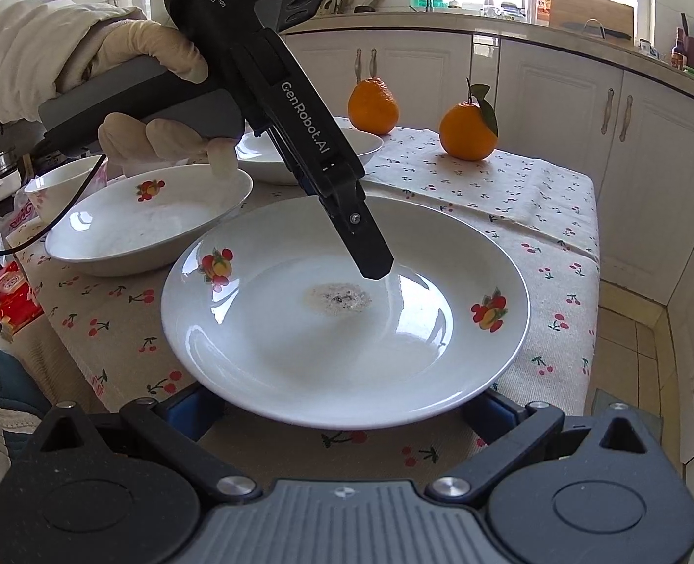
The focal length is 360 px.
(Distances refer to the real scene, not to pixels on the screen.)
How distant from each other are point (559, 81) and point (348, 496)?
3.767 ft

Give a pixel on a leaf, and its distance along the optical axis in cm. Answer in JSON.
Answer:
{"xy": [488, 113], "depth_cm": 40.4}

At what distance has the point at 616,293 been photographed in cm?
99.3

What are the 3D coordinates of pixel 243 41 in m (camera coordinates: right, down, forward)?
(-0.044, -0.103, 0.128)

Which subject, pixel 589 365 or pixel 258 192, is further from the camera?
pixel 258 192

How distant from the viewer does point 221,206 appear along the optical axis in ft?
0.952

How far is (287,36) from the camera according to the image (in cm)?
120.5

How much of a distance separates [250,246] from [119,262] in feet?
0.278

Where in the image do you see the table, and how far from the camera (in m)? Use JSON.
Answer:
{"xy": [543, 193], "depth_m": 0.376}

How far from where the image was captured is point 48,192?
0.867 ft

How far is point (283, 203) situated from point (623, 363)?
1089mm

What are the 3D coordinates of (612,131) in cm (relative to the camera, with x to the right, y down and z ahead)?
(76.0, -44.0, 78.0)

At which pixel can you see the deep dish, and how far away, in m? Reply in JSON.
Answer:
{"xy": [146, 214], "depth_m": 0.300}

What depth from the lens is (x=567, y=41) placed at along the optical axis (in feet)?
2.303

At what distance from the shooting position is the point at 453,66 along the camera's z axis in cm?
96.8

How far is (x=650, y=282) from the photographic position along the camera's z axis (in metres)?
0.895

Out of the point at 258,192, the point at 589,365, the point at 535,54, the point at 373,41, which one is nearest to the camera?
the point at 589,365

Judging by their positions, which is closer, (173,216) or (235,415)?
(235,415)

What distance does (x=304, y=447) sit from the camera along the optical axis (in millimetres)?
132

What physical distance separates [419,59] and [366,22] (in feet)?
0.735
